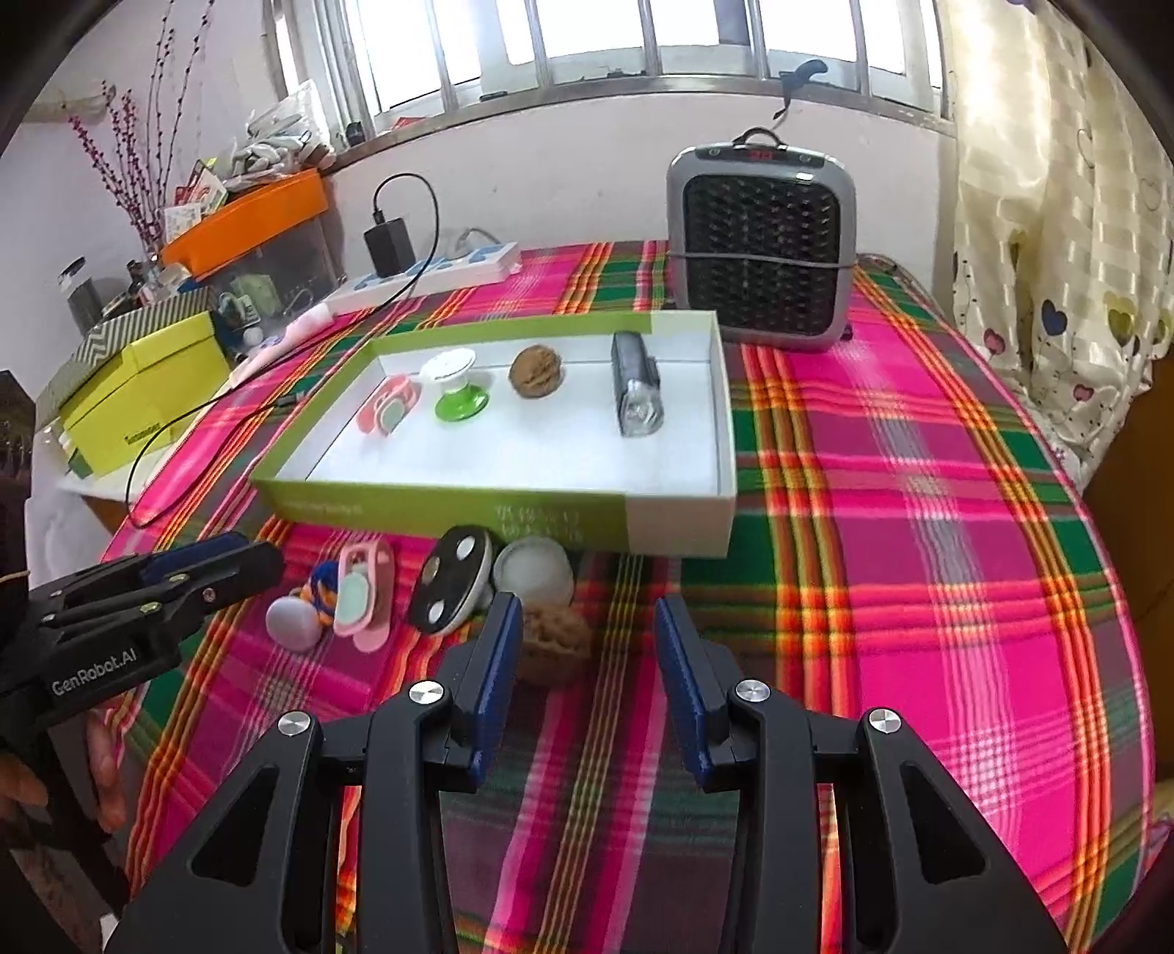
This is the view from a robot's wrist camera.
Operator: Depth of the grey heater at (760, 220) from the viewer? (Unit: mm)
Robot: It's 209mm away.
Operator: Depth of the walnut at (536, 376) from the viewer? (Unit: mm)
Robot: It's 245mm away.
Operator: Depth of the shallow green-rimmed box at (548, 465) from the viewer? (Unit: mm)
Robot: It's 219mm away.
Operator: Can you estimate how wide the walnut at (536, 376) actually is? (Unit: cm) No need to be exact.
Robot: 3cm wide.
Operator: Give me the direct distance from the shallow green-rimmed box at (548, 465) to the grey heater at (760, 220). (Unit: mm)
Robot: Best guess: 184mm.
